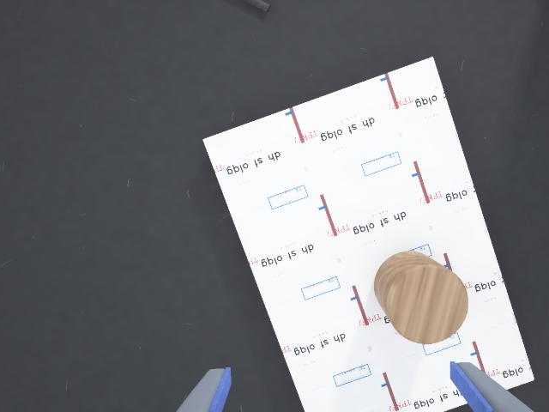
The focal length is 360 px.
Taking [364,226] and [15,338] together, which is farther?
[15,338]

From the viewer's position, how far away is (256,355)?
0.250 m

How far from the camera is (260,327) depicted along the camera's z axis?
0.249 m

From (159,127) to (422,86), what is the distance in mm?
167

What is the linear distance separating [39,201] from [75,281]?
0.057 m

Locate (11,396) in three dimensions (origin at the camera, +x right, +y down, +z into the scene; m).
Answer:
(-0.178, 0.131, 0.265)

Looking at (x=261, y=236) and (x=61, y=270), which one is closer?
(x=261, y=236)

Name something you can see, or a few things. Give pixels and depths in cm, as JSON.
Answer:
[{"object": "book", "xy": [347, 219], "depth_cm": 22.2}, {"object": "cylinder", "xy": [420, 297], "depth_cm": 18.6}]

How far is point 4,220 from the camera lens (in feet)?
0.835

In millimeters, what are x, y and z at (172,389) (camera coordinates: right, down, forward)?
(-69, 126, 256)

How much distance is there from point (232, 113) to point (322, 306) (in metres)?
0.137

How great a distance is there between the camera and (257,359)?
0.822ft

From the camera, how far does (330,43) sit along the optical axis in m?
0.230

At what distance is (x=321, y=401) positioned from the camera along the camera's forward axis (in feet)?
0.762

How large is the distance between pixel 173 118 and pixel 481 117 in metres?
0.201

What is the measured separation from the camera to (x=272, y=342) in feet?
0.817

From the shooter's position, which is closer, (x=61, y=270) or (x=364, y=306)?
(x=364, y=306)

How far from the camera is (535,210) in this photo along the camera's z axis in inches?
9.01
